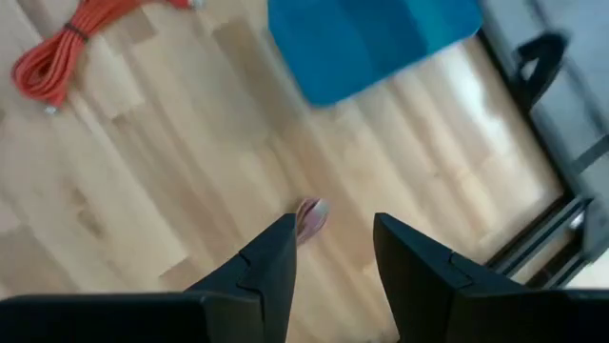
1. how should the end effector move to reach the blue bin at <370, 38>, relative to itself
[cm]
right: 5.6 centimeters / up: 7.4 centimeters / forward: 27.3 centimeters
